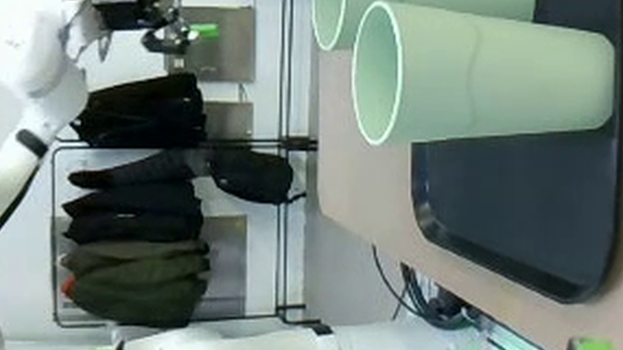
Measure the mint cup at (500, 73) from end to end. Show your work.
Actual size ≈ 17.0 cm
Endpoints: (353, 73), (613, 73)
Apparent size = 613 - 353 = 260 px
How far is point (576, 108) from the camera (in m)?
0.488
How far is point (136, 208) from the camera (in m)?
4.019
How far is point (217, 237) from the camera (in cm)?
443.4
